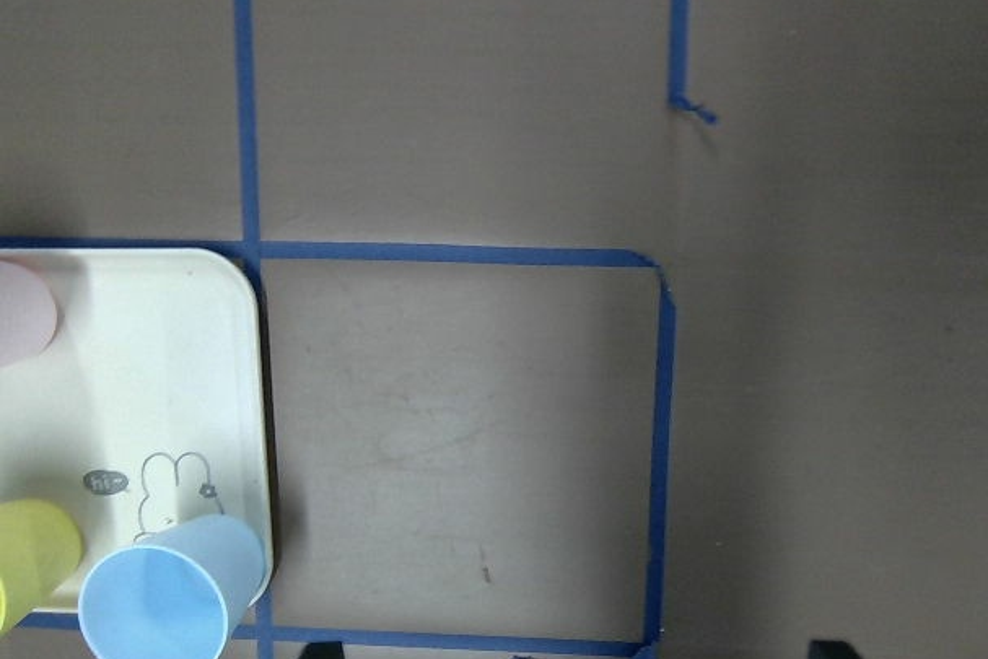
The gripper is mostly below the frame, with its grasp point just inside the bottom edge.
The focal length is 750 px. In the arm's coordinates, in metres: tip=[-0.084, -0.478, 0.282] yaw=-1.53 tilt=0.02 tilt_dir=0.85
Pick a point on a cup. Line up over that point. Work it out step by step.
Cup: at (165, 601)
Spot straight below the gripper: (558, 435)
Gap right in the picture ≈ -0.231 m
Gap up in the picture ≈ -0.091 m
Picture right, in the arm's axes = (cos(yaw), sin(yaw)) = (cos(-1.53), sin(-1.53)) = (0.041, -0.999)
Picture up, in the arm's axes = (-sin(yaw), cos(yaw)) = (0.999, 0.041)
Move = gap right · picture right + gap up · picture up = -0.231 · (0.041, -0.999) + (-0.091) · (0.999, 0.041) = (-0.100, 0.227) m
Target = tip + move = (-0.084, -0.478) + (-0.100, 0.227) = (-0.184, -0.251) m
Length of the move = √((-0.100)² + 0.227²) = 0.248 m
Already lined up (within 0.02 m)? 0.248 ≥ 0.02, so no
